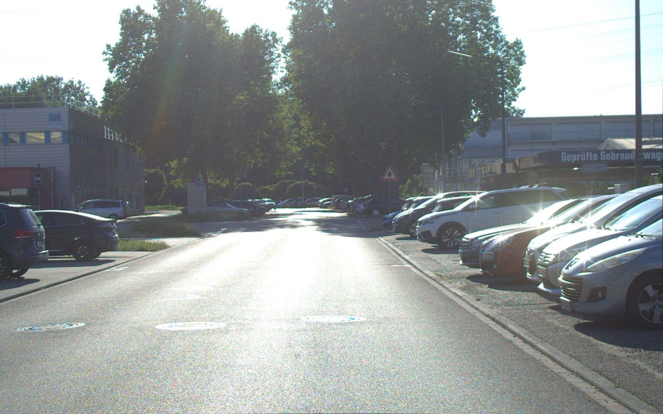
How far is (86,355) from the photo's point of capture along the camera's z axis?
473 inches

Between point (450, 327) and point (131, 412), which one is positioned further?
point (450, 327)

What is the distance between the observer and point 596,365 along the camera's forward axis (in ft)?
35.4

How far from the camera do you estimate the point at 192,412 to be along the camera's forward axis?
8398 millimetres

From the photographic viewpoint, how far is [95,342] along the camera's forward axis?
43.6 feet

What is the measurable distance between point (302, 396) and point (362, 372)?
1.37m

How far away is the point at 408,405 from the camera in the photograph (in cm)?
877

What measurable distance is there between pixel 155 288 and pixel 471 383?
12.9 meters

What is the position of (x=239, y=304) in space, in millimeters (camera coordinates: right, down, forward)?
(-1356, 1524, 17859)

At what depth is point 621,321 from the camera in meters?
12.9

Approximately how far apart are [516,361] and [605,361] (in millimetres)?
852

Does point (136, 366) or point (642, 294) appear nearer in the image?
point (136, 366)

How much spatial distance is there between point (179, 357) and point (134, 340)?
1.92m

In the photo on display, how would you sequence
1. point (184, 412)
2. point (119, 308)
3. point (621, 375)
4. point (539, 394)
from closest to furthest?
point (184, 412) → point (539, 394) → point (621, 375) → point (119, 308)

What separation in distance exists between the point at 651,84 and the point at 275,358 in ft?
86.4

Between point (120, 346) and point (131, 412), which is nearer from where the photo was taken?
point (131, 412)

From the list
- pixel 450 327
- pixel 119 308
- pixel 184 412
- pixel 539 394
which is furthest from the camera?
pixel 119 308

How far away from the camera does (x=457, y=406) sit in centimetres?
882

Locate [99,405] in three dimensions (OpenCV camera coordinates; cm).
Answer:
(-170, 150, 877)

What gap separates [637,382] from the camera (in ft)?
32.0

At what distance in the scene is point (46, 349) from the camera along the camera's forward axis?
42.1 ft

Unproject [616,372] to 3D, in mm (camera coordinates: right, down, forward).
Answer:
(2489, 1463, 10249)

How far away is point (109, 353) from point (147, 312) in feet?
16.2
